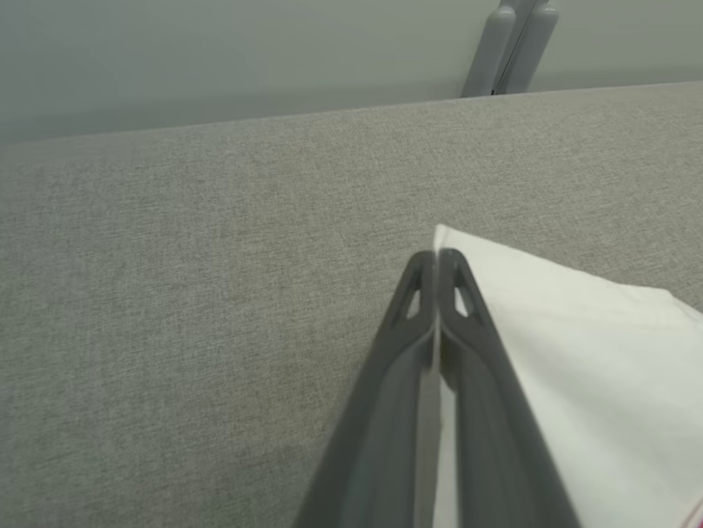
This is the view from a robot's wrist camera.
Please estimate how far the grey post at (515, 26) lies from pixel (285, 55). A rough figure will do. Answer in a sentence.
Measured in 3D, the distance from the grey post at (515, 26) to pixel (285, 55) is 313 mm.

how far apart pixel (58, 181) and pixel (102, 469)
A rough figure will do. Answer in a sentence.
Pixel (102, 469) lies at a distance from pixel (58, 181) of about 137 mm.

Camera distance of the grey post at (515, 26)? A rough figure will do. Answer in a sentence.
The z-distance from the camera to the grey post at (515, 26) is 536 mm.

